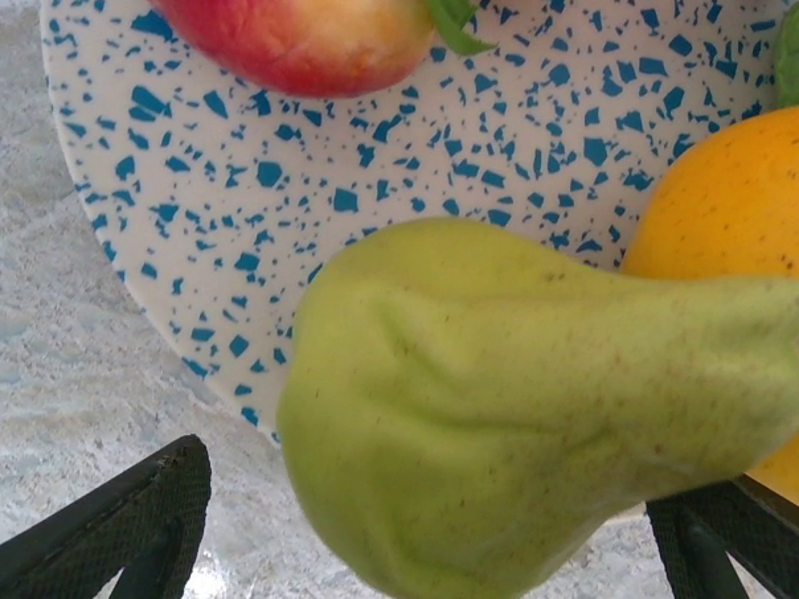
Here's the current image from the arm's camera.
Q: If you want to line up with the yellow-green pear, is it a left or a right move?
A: right
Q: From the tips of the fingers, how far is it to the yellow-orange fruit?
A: 0.068 m
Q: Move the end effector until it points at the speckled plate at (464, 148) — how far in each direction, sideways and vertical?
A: right by 0.010 m, then up by 0.042 m
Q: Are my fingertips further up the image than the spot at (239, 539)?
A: yes
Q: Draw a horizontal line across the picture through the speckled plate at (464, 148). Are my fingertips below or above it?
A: below
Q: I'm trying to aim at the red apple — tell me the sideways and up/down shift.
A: left by 0.025 m, then up by 0.073 m
